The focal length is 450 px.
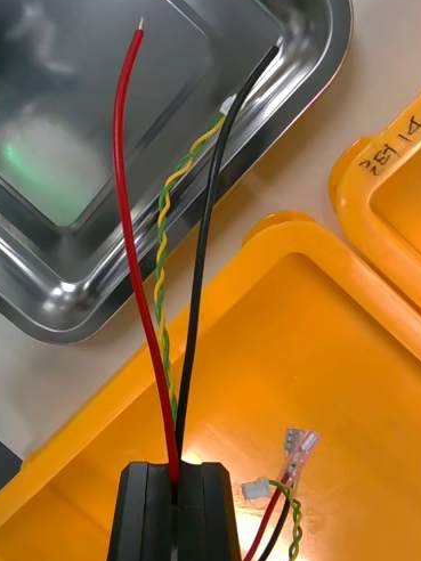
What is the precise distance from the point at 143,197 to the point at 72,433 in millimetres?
143

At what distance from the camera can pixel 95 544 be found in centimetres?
35.0

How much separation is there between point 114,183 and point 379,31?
0.166 m

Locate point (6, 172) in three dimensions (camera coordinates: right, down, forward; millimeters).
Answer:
(-130, -69, 274)

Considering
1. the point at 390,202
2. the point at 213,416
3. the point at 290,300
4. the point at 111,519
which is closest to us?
the point at 390,202

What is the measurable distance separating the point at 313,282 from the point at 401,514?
0.180m

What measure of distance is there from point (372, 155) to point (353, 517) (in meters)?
0.261

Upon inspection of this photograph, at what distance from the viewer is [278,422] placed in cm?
31.1

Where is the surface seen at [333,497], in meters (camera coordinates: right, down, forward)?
(0.085, 0.150, 0.326)

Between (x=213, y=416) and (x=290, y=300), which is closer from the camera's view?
(x=290, y=300)

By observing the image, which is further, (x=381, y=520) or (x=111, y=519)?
(x=111, y=519)

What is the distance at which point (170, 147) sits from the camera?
0.259 meters

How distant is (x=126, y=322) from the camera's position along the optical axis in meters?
0.301

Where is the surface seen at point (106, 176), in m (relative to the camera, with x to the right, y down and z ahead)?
(-0.063, -0.064, 0.268)

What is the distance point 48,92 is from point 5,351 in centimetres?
18.3

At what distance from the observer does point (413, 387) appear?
29.3 centimetres

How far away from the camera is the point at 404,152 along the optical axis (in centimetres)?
18.8

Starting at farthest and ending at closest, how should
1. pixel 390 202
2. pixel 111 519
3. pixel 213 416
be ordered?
pixel 111 519, pixel 213 416, pixel 390 202

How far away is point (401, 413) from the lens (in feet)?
0.983

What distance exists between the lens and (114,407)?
245mm

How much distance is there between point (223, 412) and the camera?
31.3 centimetres

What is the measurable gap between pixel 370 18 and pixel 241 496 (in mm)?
314

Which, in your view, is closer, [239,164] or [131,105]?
[239,164]
